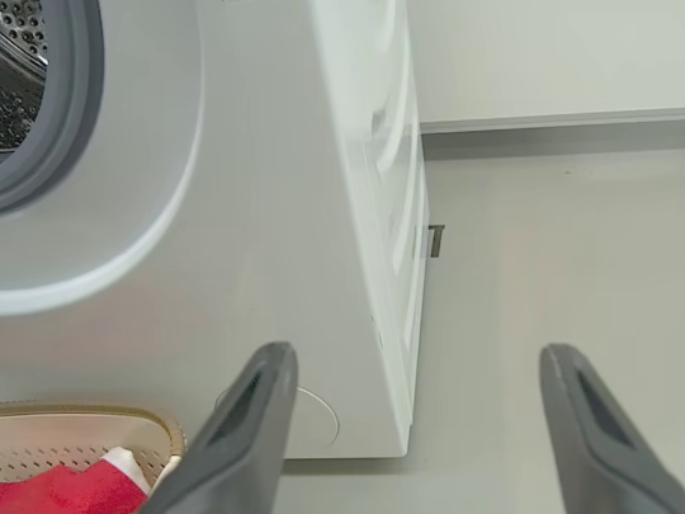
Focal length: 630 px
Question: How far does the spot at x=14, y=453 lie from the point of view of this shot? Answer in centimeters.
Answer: Roughly 54.6 cm

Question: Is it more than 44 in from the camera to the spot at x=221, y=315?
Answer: No

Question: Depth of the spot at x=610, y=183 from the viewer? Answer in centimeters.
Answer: Roughly 97.1 cm

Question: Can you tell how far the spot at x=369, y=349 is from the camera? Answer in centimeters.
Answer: Roughly 48.3 cm

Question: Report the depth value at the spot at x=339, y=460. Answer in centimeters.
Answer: Roughly 60.6 cm

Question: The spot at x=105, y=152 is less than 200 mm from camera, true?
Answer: No

